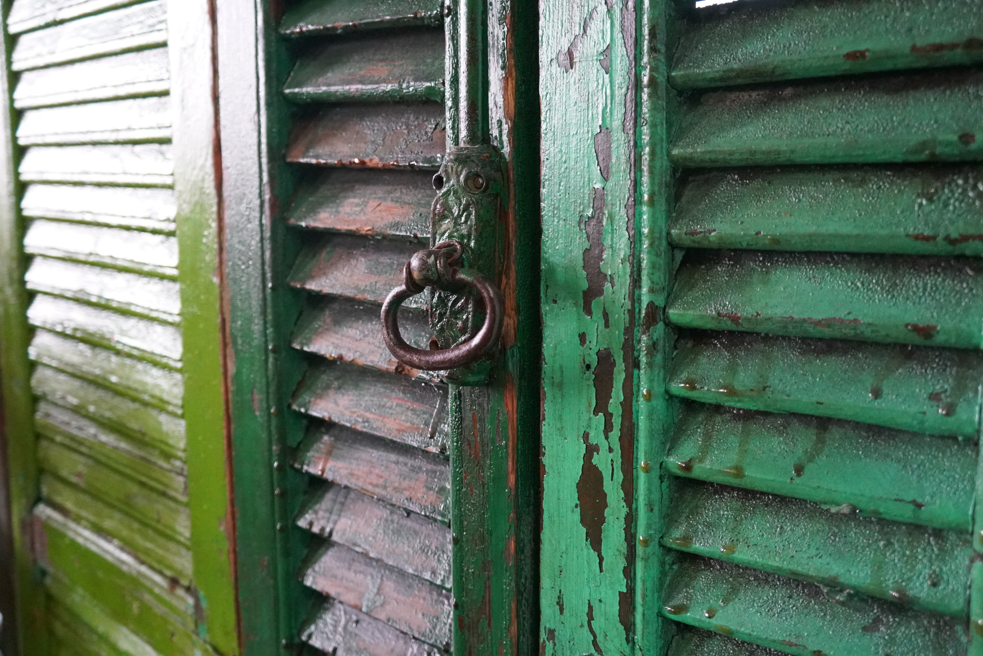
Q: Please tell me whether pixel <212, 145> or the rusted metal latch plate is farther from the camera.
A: pixel <212, 145>
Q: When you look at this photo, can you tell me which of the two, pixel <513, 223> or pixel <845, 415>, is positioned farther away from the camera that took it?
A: pixel <513, 223>
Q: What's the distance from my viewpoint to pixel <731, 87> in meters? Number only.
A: 0.649
